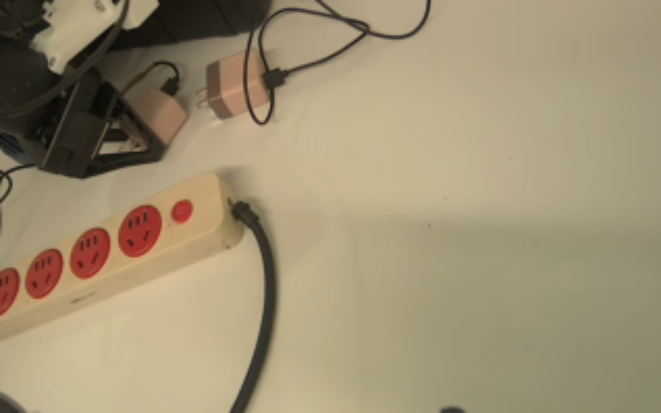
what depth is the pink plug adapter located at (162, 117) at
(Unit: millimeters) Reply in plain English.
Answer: Approximately 336 mm.
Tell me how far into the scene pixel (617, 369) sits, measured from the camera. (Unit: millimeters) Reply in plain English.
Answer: Depth: 215 mm.
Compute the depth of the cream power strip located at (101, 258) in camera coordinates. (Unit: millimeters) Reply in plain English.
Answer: 273 mm from the camera.
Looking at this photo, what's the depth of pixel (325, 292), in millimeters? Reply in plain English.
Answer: 258 mm or so.
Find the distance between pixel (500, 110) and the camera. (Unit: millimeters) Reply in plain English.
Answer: Looks like 285 mm.
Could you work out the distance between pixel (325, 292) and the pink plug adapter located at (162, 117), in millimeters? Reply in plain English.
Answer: Approximately 202 mm.
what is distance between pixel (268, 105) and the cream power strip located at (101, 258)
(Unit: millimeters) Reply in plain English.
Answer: About 173 mm.
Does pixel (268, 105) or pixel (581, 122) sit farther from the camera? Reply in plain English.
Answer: It would be pixel (268, 105).
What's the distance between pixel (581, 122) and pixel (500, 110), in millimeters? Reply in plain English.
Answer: Somewhere around 40 mm.
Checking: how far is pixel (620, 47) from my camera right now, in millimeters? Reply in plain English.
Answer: Roughly 285 mm.
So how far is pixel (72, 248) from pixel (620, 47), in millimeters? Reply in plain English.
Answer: Just about 381 mm.
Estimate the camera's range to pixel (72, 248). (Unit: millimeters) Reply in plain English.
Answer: That's 285 mm.
